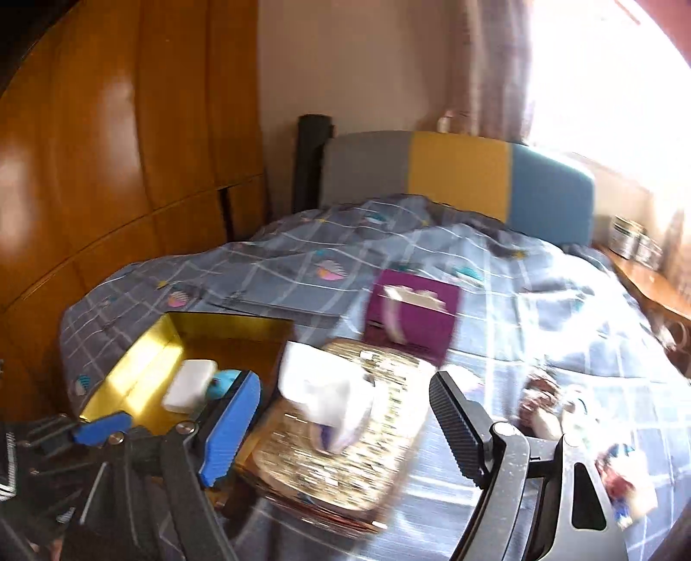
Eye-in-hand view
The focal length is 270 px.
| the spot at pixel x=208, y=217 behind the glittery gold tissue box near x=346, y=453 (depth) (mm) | 951 |
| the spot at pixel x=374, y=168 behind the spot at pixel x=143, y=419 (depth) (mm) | 661 |
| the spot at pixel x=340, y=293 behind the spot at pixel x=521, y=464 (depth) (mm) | 479 |
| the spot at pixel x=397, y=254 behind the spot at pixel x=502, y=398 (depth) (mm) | 309 |
